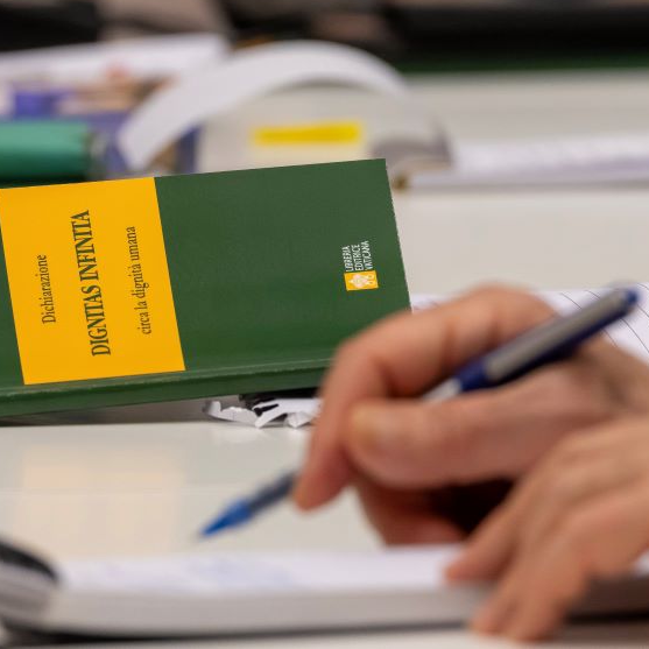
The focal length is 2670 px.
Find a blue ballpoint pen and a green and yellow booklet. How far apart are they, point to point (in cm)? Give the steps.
Blue ballpoint pen: pixel (470, 379), depth ~ 70.3 cm
Green and yellow booklet: pixel (117, 287), depth ~ 83.0 cm
Offset across the image ~ 10.3 cm
Depth offset = 83.0 - 70.3 = 12.7 cm
Distance = sqrt(offset across the image**2 + depth offset**2) = sqrt(10.3**2 + 12.7**2) = 16.4 cm
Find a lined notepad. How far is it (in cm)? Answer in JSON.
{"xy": [642, 159], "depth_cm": 115.2}
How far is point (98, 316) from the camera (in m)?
0.830
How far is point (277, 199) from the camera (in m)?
0.842
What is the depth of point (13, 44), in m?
1.367
